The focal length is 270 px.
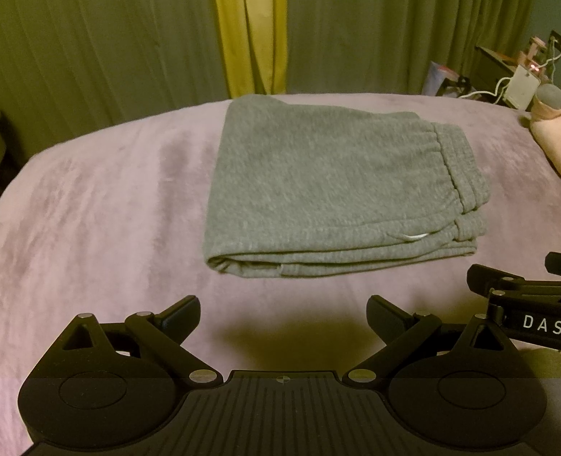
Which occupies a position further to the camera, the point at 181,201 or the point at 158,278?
the point at 181,201

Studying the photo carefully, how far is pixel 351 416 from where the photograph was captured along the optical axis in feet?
0.15

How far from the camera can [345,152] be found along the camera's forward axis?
1.120 feet

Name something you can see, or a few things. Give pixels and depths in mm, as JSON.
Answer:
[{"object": "purple blanket", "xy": [101, 218], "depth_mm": 342}]

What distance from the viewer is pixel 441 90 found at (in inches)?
35.37

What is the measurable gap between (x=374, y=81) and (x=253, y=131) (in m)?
1.08

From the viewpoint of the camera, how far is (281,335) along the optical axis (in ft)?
0.86

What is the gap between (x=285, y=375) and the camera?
62 mm

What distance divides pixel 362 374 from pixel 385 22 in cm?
129.7

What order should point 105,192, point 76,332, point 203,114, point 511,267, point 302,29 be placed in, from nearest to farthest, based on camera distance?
point 76,332
point 511,267
point 105,192
point 203,114
point 302,29

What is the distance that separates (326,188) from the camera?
308mm

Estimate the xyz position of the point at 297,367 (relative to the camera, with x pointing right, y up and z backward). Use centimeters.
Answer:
(1.7, -13.8, -24.4)

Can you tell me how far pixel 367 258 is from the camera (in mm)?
262

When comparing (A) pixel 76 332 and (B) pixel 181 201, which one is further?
(B) pixel 181 201

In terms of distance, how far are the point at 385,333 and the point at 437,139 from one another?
0.31 meters

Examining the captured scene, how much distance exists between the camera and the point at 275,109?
1.144ft

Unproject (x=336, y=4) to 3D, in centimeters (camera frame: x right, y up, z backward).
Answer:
(22.3, 89.8, -79.7)

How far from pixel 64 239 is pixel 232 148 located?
30.0 cm
